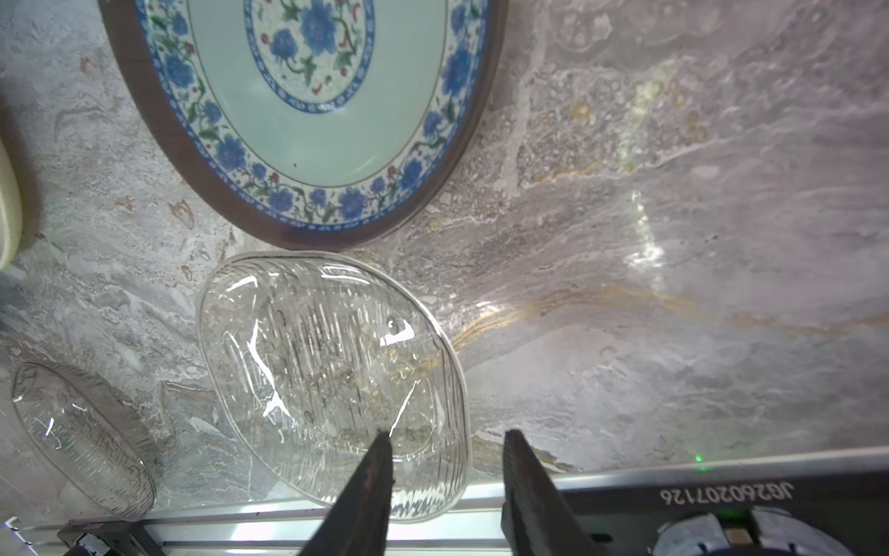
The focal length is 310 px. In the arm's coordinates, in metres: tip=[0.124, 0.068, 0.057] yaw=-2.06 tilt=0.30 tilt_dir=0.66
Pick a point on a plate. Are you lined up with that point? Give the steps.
Plate: at (310, 107)
Where the gripper would land: (477, 352)
Gap right in the picture ≈ -0.071 m
Gap up in the picture ≈ 0.096 m
Picture right, in the arm's axes = (cos(yaw), sin(yaw)) = (cos(-2.06), sin(-2.06)) = (-0.470, -0.883)
Picture up, in the arm's axes = (-sin(yaw), cos(yaw)) = (0.883, -0.470)
Move = gap right × picture right + gap up × picture up = -0.071 × (-0.470, -0.883) + 0.096 × (0.883, -0.470) = (0.118, 0.018) m
Target = tip + move = (0.124, 0.068) + (0.118, 0.018) = (0.242, 0.086) m
Length of the move = √(0.118² + 0.018²) = 0.119 m
Lined up (within 0.02 m)? 0.119 ≥ 0.02, so no
